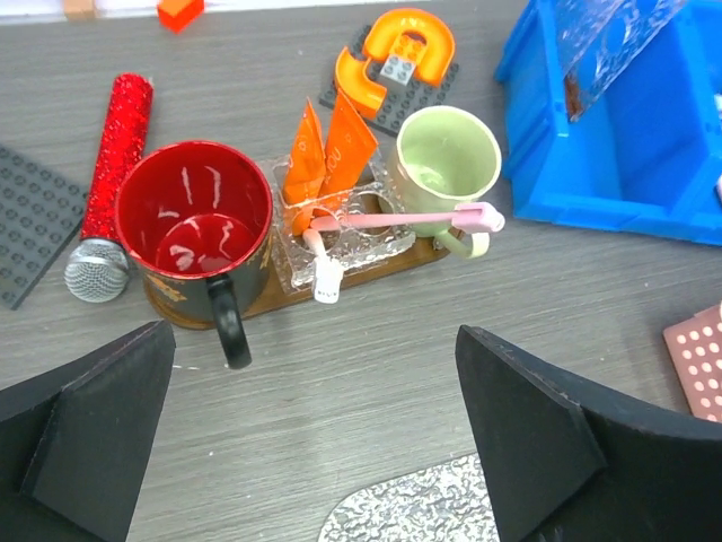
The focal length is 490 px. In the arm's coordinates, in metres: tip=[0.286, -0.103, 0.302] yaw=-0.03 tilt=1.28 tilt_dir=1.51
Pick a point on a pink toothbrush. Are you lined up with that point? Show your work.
Pink toothbrush: at (475, 217)
Spot straight below the gripper: (278, 429)
Gap right in the image ~ 0.114 m
Gap up in the image ~ 0.111 m
Image right, in the arm's axes = (cos(yaw), sin(yaw)) = (cos(-0.03), sin(-0.03)) = (1.000, -0.030)
Image up, in the arm's axes = (-sin(yaw), cos(yaw)) = (0.030, 1.000)
Move = gap right * image right + gap up * image up = 0.114 * (1.000, -0.030) + 0.111 * (0.030, 1.000) = (0.117, 0.108) m
Goal = tip + move = (0.286, -0.103) + (0.117, 0.108) = (0.403, 0.005) m
Distance to move = sqrt(0.117**2 + 0.108**2) = 0.159 m
Lined up (within 0.02 m)? 0.159 >= 0.02, so no
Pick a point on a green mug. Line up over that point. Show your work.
Green mug: at (446, 157)
Spot straight below the gripper: (278, 429)
Gap right in the image ~ 0.142 m
Gap up in the image ~ 0.232 m
Image right, in the arm's axes = (cos(yaw), sin(yaw)) = (cos(-0.03), sin(-0.03)) = (1.000, -0.030)
Image up, in the arm's axes = (-sin(yaw), cos(yaw)) = (0.030, 1.000)
Move = gap right * image right + gap up * image up = 0.142 * (1.000, -0.030) + 0.232 * (0.030, 1.000) = (0.149, 0.228) m
Goal = tip + move = (0.286, -0.103) + (0.149, 0.228) = (0.435, 0.125) m
Distance to move = sqrt(0.149**2 + 0.228**2) = 0.272 m
Lined up already (within 0.02 m)? 0.272 >= 0.02, so no
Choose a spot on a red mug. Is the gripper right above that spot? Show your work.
Red mug: at (193, 198)
Spot straight below the gripper: (278, 429)
Gap right in the image ~ -0.079 m
Gap up in the image ~ 0.174 m
Image right, in the arm's axes = (cos(yaw), sin(yaw)) = (cos(-0.03), sin(-0.03)) = (1.000, -0.030)
Image up, in the arm's axes = (-sin(yaw), cos(yaw)) = (0.030, 1.000)
Move = gap right * image right + gap up * image up = -0.079 * (1.000, -0.030) + 0.174 * (0.030, 1.000) = (-0.074, 0.176) m
Goal = tip + move = (0.286, -0.103) + (-0.074, 0.176) = (0.212, 0.073) m
Distance to move = sqrt((-0.074)**2 + 0.176**2) = 0.191 m
Lined up (within 0.02 m)? 0.191 >= 0.02, so no
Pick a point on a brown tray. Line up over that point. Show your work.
Brown tray: at (422, 256)
Spot straight below the gripper: (278, 429)
Gap right in the image ~ 0.127 m
Gap up in the image ~ 0.153 m
Image right, in the arm's axes = (cos(yaw), sin(yaw)) = (cos(-0.03), sin(-0.03)) = (1.000, -0.030)
Image up, in the arm's axes = (-sin(yaw), cos(yaw)) = (0.030, 1.000)
Move = gap right * image right + gap up * image up = 0.127 * (1.000, -0.030) + 0.153 * (0.030, 1.000) = (0.132, 0.149) m
Goal = tip + move = (0.286, -0.103) + (0.132, 0.149) = (0.418, 0.046) m
Distance to move = sqrt(0.132**2 + 0.149**2) = 0.199 m
Lined up already (within 0.02 m)? 0.199 >= 0.02, so no
